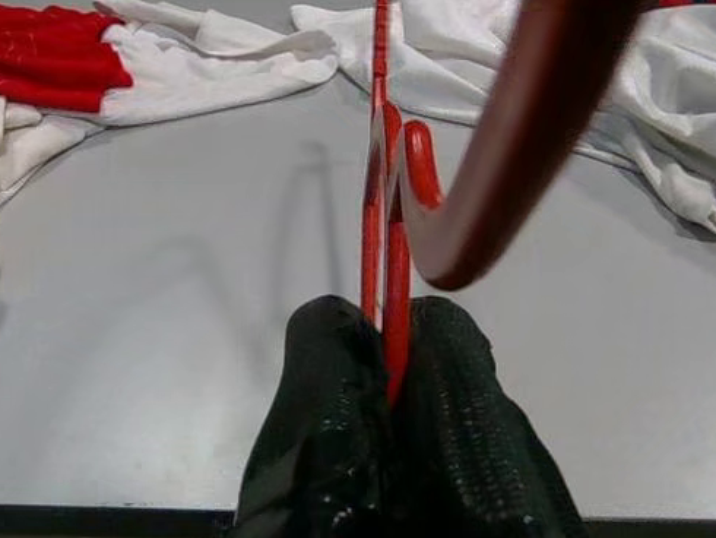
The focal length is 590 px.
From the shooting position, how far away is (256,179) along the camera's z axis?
0.31 meters

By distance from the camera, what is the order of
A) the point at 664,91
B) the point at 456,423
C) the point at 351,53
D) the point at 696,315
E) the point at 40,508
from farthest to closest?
the point at 351,53
the point at 664,91
the point at 696,315
the point at 40,508
the point at 456,423

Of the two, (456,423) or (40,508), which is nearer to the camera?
(456,423)

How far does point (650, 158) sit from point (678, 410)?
15.9cm

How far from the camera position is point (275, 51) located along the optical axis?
0.45 meters

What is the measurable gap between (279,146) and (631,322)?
8.17 inches

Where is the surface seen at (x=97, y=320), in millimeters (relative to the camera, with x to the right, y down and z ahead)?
(-102, 20, 224)

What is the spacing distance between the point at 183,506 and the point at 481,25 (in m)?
0.39

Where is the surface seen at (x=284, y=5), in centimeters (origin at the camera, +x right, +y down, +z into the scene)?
(-7.3, -26.0, 57.5)

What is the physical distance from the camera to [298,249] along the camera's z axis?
259 millimetres

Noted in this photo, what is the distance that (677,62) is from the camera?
1.011 feet

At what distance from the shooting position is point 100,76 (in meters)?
0.37

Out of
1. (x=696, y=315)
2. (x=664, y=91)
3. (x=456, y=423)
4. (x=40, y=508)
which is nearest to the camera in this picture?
(x=456, y=423)

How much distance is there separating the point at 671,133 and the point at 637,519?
203 millimetres

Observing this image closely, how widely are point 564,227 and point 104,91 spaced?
29.6cm

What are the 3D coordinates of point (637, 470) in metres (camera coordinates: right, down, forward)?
(0.082, 0.059, 0.177)

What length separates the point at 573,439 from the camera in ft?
0.60

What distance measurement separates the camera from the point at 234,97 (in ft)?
1.27

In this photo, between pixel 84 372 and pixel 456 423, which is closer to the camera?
pixel 456 423

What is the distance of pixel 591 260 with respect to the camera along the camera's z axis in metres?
0.26

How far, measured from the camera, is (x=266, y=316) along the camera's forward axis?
0.743 feet

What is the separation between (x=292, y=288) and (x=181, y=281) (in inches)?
1.85

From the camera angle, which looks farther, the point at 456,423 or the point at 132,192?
the point at 132,192
